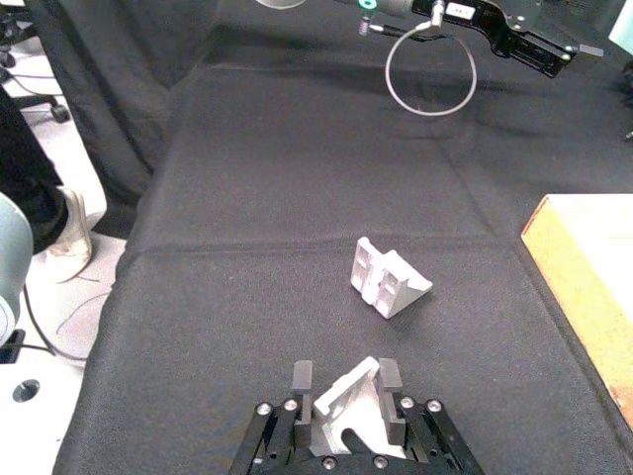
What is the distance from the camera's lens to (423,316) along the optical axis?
9.31 inches

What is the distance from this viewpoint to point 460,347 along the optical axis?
0.22 metres

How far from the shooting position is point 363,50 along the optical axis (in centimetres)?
48.2

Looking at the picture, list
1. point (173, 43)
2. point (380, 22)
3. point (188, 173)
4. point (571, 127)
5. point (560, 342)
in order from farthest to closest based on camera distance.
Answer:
point (173, 43) > point (571, 127) > point (380, 22) > point (188, 173) > point (560, 342)

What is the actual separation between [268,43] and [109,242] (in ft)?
2.92

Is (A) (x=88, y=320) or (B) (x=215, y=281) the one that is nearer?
(B) (x=215, y=281)

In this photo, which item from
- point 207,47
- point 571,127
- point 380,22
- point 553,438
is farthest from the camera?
point 207,47

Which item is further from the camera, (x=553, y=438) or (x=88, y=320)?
(x=88, y=320)

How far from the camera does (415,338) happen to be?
22.6 centimetres

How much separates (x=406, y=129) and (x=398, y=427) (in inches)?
11.87

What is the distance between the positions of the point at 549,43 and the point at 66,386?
0.77 meters

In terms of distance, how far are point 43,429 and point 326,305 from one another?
1.924ft

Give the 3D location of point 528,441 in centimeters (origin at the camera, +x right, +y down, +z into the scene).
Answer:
(10.5, 10.1, 19.1)

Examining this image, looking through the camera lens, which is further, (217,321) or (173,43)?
(173,43)

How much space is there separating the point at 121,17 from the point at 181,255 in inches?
30.18

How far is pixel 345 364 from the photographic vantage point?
8.38 inches

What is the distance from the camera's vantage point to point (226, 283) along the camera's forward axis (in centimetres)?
24.3

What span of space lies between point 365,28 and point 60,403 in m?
0.68

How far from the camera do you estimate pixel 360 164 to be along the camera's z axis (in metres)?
0.33

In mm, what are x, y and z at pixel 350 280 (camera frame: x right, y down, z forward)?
(22, 27, 250)

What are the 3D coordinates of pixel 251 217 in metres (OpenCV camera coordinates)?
(-0.046, -0.015, 0.283)

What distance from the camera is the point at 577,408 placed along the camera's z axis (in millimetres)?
204

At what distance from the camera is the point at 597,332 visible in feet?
0.71
